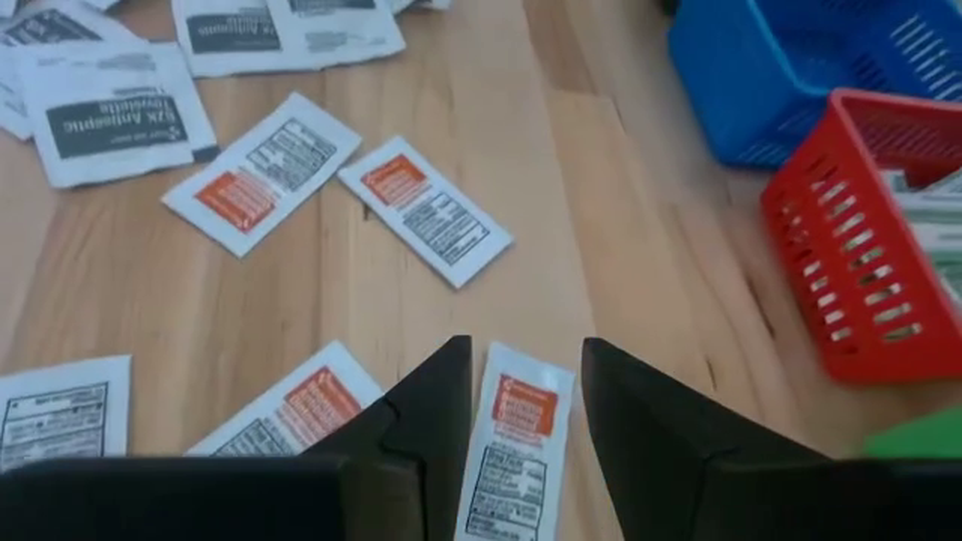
Question: Give me the side offset to the blue bin near <767, 53>, measured from the fingertips. Answer in a sentence.
Answer: For the fingers to line up with the blue bin near <767, 53>, the hand should shift 103 millimetres to the right.

Question: How far do I need to slide sideways to line up with the red bin near <883, 320>? Answer in a sentence.
Answer: The side-to-side move that centers the gripper on the red bin near <883, 320> is 130 millimetres to the right.

Question: How far do I shift left or right to line up with the white packet near <238, 197>? Answer in a sentence.
Answer: The left/right gap between the gripper fingers and the white packet near <238, 197> measures 93 millimetres to the left.

Question: For alignment with the blue bin near <767, 53>, how much vertical motion in the tool frame does the gripper need? Answer in a sentence.
Answer: The gripper's vertical error to the blue bin near <767, 53>, expressed in its own frame, is 68 millimetres up.

Question: How far in the gripper's pointing direction does the red bin near <883, 320> lie beyond the fingertips? Answer in a sentence.
Answer: The remaining forward travel before the fingers are even with the red bin near <883, 320> is 58 millimetres.

